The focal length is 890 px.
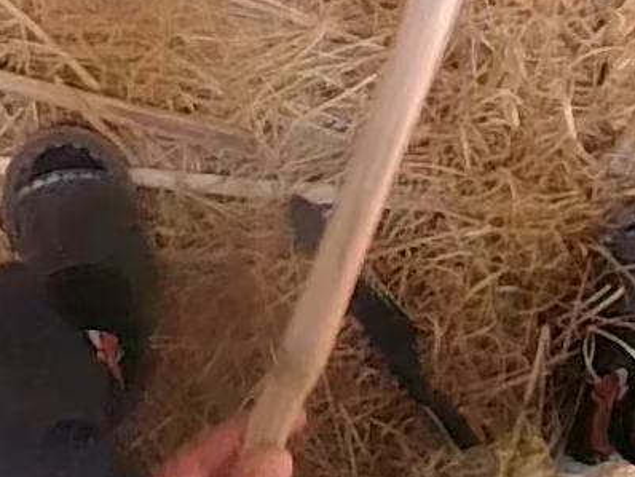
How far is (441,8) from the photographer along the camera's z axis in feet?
1.016

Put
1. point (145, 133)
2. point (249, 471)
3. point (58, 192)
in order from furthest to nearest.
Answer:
point (145, 133)
point (58, 192)
point (249, 471)

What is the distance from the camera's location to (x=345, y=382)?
855 mm

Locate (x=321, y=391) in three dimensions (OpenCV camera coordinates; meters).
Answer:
(0.004, 0.147, 0.858)

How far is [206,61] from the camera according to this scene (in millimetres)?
893

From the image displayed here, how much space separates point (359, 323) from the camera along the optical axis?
0.861 metres

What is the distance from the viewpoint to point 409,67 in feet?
1.038

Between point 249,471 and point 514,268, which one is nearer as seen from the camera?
point 249,471

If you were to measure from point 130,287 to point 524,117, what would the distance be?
42.7 centimetres

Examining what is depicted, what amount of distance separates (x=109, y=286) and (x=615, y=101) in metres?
0.544

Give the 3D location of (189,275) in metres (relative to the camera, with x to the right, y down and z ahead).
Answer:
(-0.128, 0.037, 0.896)

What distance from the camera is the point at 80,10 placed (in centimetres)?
88.3

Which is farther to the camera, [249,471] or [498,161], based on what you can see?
[498,161]

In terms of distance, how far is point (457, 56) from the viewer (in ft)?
2.928

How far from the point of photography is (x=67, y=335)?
0.830m

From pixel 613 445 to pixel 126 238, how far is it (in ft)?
1.608

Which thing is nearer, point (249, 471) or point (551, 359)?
point (249, 471)

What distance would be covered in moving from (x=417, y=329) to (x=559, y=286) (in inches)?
6.21

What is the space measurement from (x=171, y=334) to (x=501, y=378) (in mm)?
326

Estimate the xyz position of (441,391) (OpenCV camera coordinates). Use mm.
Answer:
(120, 148, 863)

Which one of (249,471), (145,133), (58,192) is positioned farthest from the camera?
(145,133)

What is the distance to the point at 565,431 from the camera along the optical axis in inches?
33.79

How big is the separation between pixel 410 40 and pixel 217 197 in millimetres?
630
